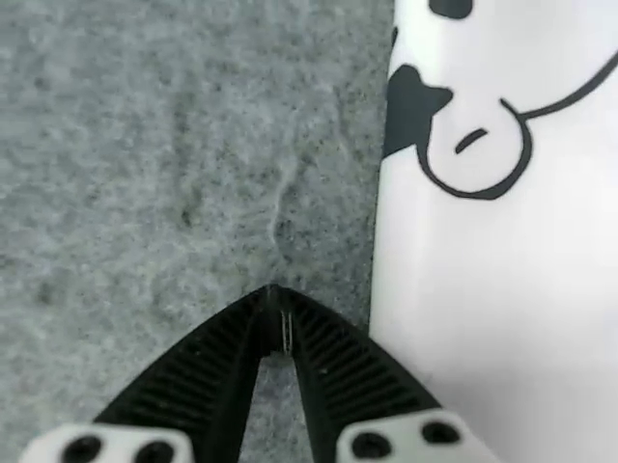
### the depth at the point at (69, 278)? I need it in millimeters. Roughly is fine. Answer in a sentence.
The point at (69, 278) has a depth from the camera of 131 mm.

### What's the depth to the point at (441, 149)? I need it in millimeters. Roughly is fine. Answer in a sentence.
The distance from the camera to the point at (441, 149) comes out to 118 mm.

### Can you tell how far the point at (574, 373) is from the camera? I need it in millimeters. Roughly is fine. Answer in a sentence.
The point at (574, 373) is at a depth of 120 mm.

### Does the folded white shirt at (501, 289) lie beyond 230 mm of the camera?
no

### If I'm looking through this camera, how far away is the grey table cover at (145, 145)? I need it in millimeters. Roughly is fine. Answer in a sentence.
The grey table cover at (145, 145) is at a depth of 129 mm.

